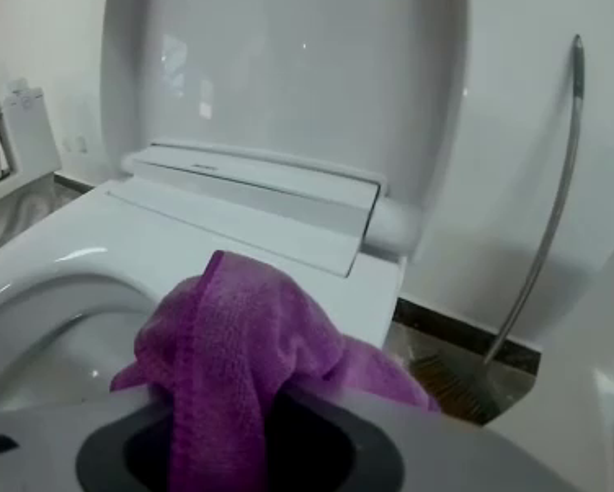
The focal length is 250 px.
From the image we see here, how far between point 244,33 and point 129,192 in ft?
0.749

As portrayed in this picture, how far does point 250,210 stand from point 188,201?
0.073m

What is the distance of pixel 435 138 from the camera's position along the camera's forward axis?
0.195 m

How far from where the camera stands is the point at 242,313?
0.086 meters

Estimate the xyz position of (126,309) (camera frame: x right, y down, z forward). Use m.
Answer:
(-0.238, 0.088, 0.267)

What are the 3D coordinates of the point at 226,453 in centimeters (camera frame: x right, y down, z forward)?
(-2.2, 6.8, 6.3)

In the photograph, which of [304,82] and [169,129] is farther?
[169,129]

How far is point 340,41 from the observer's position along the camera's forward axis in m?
0.186

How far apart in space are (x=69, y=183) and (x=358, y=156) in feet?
6.725

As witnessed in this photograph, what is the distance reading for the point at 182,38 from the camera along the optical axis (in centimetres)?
21.7

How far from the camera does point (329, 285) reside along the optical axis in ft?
0.584

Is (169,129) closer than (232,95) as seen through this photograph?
No

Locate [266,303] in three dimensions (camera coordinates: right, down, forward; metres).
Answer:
(-0.015, 0.023, 0.095)

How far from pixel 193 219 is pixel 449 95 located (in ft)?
0.801

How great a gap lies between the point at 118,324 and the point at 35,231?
169 millimetres

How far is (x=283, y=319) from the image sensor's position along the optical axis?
0.096 metres

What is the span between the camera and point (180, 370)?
0.222ft

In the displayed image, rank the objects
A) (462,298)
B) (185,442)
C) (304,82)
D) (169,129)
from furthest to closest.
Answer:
(462,298)
(169,129)
(304,82)
(185,442)

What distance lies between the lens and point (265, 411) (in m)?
0.078

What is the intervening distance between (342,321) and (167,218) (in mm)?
191

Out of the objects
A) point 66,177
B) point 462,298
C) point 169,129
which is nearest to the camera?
point 169,129

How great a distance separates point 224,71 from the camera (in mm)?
226
